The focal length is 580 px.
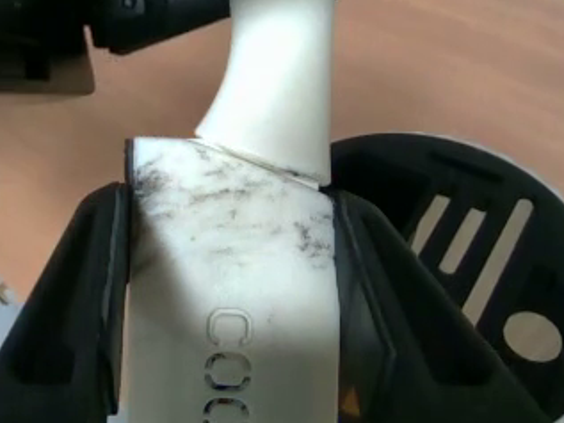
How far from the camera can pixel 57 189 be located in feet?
1.780

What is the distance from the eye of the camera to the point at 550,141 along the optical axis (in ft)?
1.819

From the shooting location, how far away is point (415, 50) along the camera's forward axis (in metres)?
0.642

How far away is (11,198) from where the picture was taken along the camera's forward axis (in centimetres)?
53.7

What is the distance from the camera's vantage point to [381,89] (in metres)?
0.605

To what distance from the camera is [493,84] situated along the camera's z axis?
60.3 centimetres

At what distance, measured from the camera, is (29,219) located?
0.520 meters
